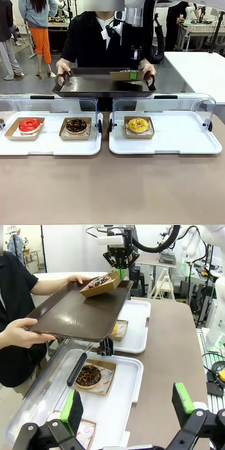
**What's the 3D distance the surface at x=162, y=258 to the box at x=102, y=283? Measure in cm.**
176.9

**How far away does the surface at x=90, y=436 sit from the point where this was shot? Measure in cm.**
40.5

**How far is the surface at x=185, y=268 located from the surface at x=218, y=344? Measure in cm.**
171.8

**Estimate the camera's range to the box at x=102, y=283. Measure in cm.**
56.2

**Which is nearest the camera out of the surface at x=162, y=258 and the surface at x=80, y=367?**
surface at x=80, y=367

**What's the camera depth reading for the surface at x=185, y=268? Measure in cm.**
216.8

